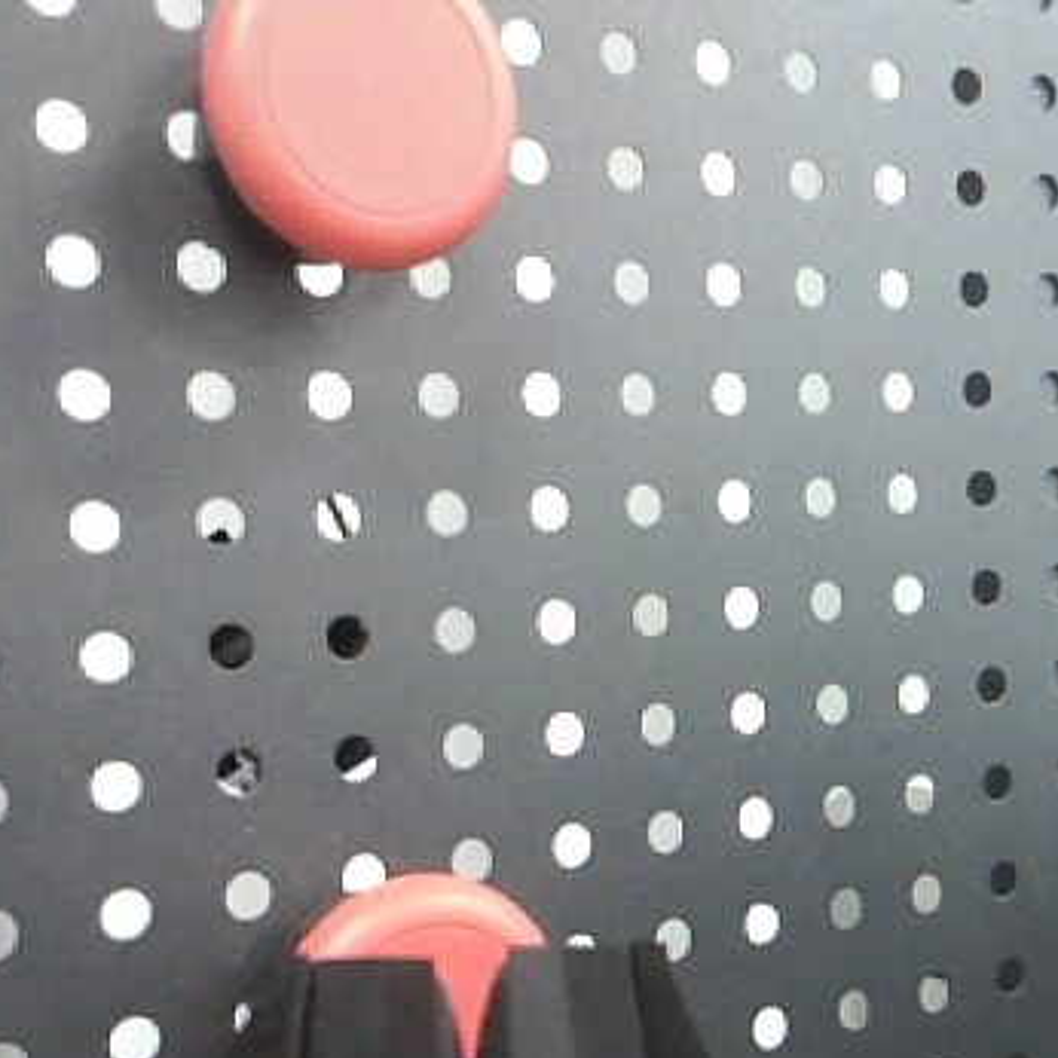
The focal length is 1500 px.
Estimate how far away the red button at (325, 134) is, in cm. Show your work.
Physical span ≈ 3.3 cm
Endpoints: (212, 134), (512, 134)
Span in pixels = 512 - 212 = 300 px
Depth = focal length × physical span / span in pixels = 1500 × 3.3 / 300 = 16.5 cm
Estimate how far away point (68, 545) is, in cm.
17.8
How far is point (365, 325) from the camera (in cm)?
19.3
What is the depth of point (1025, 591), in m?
0.242
